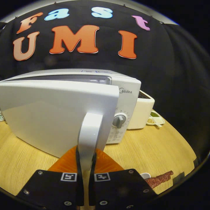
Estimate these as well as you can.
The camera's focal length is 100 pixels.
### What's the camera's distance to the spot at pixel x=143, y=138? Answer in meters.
0.352 meters

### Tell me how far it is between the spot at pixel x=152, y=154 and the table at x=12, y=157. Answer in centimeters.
50.5 centimeters

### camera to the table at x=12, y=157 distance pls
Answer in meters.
0.151 meters

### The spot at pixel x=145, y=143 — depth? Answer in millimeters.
326 millimeters

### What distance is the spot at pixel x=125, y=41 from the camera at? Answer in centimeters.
56.4 centimeters

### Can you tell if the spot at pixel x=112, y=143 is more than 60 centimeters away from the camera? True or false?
False

